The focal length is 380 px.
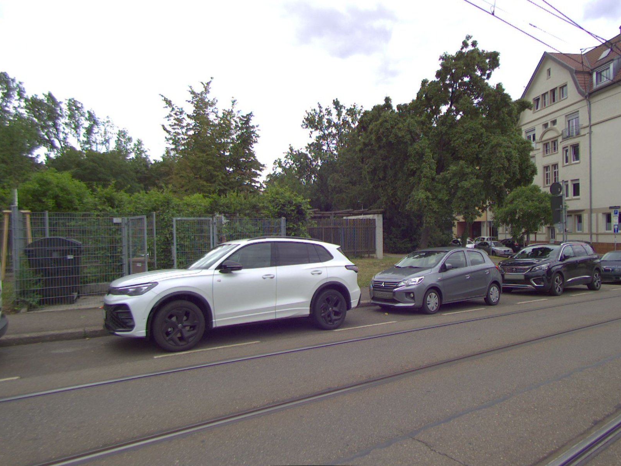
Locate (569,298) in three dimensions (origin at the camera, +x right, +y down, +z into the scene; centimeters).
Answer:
(655, 158, 954)

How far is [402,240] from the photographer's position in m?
30.1

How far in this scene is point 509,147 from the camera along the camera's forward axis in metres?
13.7

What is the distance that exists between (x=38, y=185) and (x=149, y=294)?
1036 cm

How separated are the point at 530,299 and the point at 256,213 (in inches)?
330

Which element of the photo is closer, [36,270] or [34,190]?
[36,270]

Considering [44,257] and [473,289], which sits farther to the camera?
[473,289]

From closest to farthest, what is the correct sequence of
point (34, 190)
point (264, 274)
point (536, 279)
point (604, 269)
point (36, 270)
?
point (264, 274) → point (36, 270) → point (536, 279) → point (34, 190) → point (604, 269)

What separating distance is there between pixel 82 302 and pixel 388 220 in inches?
1032

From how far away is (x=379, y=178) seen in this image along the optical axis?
55.6ft

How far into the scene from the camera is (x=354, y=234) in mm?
20632

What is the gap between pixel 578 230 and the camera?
36320mm

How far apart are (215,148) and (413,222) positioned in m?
15.9

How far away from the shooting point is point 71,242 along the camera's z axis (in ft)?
27.9

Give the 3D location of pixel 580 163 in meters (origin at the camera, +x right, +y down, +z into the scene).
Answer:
(25.91, -6.39, 36.28)

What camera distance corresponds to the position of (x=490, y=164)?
13952mm

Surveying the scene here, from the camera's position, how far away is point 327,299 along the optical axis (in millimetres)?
6976

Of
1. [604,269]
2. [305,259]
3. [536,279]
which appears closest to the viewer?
[305,259]

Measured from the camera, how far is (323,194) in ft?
222

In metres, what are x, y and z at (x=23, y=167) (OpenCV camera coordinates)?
(-9.29, -2.05, 12.52)

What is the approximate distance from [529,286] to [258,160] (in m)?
19.5

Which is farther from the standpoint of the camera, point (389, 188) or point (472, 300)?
point (389, 188)

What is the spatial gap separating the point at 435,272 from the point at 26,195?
41.9 feet
